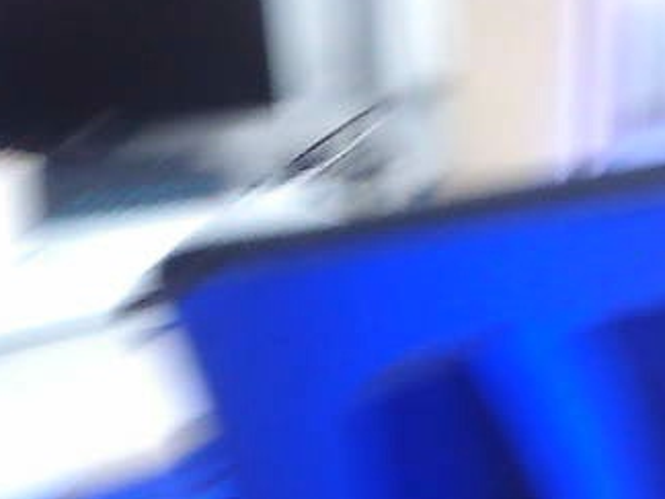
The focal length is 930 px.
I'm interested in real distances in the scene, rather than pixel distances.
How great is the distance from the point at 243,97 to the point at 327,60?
25.2 cm

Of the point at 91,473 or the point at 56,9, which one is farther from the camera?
the point at 56,9

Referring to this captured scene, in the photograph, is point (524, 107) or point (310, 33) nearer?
point (524, 107)

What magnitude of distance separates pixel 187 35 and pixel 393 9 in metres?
0.32

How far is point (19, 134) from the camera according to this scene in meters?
1.07

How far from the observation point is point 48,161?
1086mm

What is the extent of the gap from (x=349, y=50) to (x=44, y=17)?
1.568 feet

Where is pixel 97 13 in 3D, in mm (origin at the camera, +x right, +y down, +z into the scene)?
(-265, -266, 1075)

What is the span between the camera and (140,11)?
43.28 inches

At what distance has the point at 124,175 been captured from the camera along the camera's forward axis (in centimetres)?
115.9

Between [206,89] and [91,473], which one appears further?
[206,89]

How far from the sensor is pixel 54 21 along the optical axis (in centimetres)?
105.4

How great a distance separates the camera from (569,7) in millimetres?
924

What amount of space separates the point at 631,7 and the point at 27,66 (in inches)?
25.73

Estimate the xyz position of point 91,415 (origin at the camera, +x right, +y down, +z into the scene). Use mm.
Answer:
(-180, 125, 698)

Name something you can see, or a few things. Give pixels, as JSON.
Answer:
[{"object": "chair", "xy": [604, 304]}]

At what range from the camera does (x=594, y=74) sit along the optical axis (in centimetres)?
96.7

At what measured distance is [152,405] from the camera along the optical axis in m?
0.71
